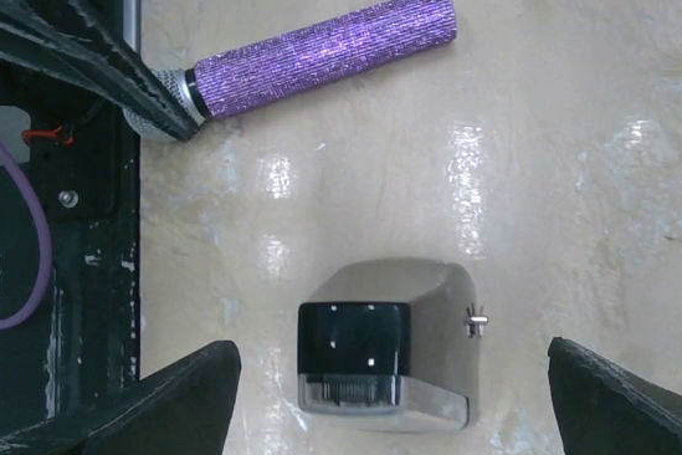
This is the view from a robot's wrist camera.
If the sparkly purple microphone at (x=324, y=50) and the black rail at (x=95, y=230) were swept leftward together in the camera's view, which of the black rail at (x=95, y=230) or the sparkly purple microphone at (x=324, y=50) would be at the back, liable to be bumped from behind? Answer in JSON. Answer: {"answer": "the sparkly purple microphone"}
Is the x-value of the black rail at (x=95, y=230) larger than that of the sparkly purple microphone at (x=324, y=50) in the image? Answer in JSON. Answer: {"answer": "no"}
